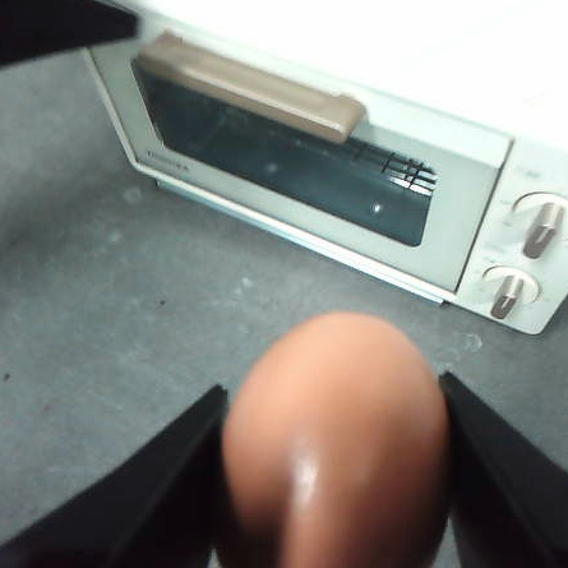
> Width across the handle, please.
Somewhere near 2.4 centimetres.
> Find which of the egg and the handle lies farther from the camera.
The handle lies farther out.
